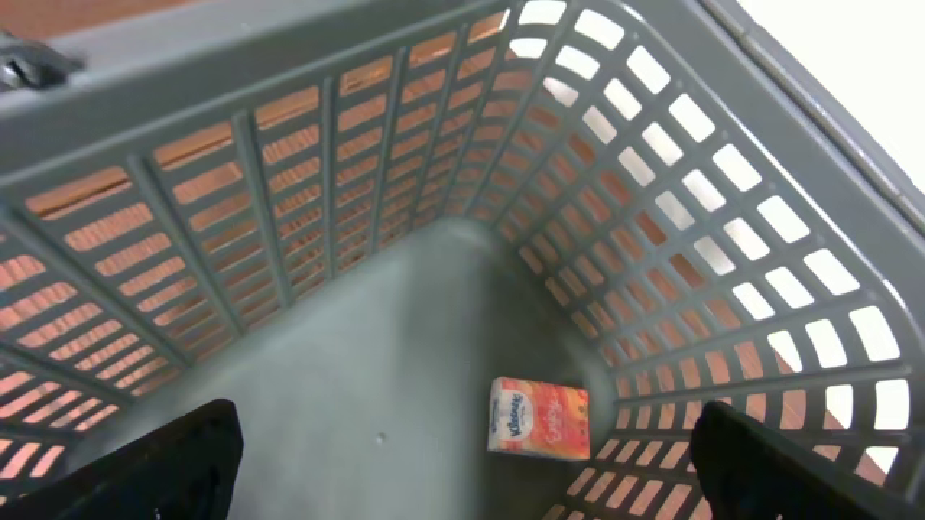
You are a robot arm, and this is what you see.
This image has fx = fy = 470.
Prompt: I'm wondering whether the orange tissue pack @ (538, 421) is less wide than 3.6 centimetres. True or false?
Response: False.

Prompt: how long is the orange tissue pack @ (538, 421)
Answer in centimetres. No need to be exact. Leave out the unit.
Response: 8

Prompt: What's the depth of the grey basket @ (363, 174) in this frame? Answer in centimetres. No need to be exact. Leave out the unit.
Response: 26

